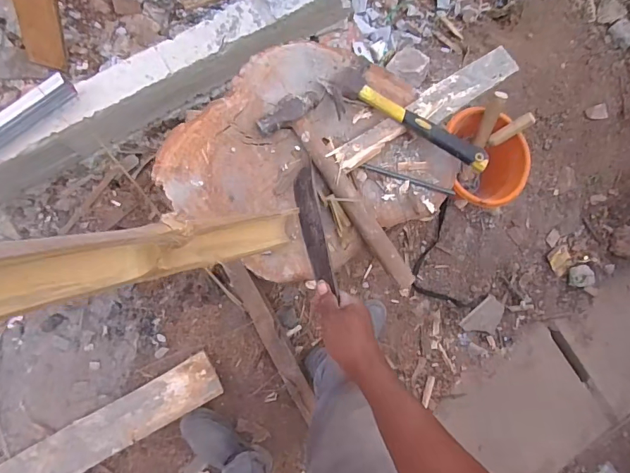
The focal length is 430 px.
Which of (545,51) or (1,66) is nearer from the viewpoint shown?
(1,66)

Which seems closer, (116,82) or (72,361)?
(116,82)

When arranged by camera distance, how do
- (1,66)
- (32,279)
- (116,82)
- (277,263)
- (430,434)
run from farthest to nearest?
(1,66) > (116,82) > (277,263) > (430,434) > (32,279)

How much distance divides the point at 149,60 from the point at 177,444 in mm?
949

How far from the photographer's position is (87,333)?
3.595 ft

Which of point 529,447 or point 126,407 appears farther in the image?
point 529,447

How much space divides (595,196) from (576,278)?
0.257 m

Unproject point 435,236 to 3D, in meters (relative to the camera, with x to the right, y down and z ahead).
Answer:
(0.351, 0.001, 1.226)

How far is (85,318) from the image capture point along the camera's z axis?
1.099 meters

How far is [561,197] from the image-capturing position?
1266 mm

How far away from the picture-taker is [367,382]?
470mm

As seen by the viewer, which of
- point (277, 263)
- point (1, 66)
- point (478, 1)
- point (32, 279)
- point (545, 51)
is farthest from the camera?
point (478, 1)

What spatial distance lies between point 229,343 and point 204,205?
0.633 m

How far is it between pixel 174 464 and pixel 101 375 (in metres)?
0.303

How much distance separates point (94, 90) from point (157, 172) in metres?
0.439

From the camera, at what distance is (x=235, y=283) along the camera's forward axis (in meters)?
1.145

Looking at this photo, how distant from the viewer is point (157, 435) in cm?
112.2

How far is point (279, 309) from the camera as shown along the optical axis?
1.168 meters

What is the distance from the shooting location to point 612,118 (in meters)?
1.231

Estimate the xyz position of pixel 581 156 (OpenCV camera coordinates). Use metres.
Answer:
(0.795, -0.237, 1.248)

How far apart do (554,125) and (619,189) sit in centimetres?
29.0

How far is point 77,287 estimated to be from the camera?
300 mm

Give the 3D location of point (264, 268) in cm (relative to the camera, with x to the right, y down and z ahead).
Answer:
(-7.5, 4.9, 63.5)
